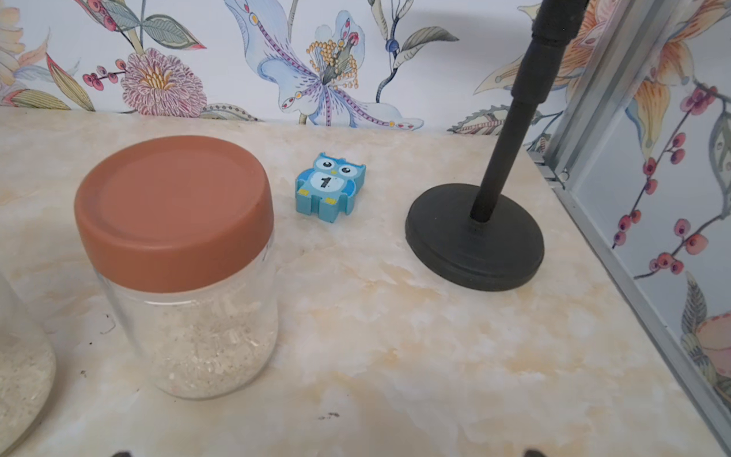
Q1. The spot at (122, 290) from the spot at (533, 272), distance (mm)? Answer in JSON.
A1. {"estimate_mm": 283}

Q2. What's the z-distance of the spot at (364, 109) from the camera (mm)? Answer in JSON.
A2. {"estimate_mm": 458}

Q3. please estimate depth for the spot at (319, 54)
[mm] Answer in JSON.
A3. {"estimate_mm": 416}

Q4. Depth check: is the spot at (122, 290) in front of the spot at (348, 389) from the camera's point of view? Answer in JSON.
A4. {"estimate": true}

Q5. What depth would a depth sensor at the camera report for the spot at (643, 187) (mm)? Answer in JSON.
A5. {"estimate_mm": 417}

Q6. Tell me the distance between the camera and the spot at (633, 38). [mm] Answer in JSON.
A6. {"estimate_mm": 425}

